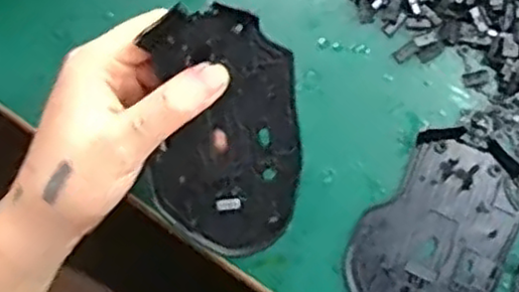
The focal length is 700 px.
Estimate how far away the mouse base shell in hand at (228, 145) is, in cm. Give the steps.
Endpoints: (213, 2), (231, 257)
Actual size ≈ 12.0 cm
Size in the image = √((231 - 213)² + (257 - 2)²) = 256 px
Distance from the camera = focal length · actual size / size in the image = 700 · 12.0 / 256 = 32.8 cm
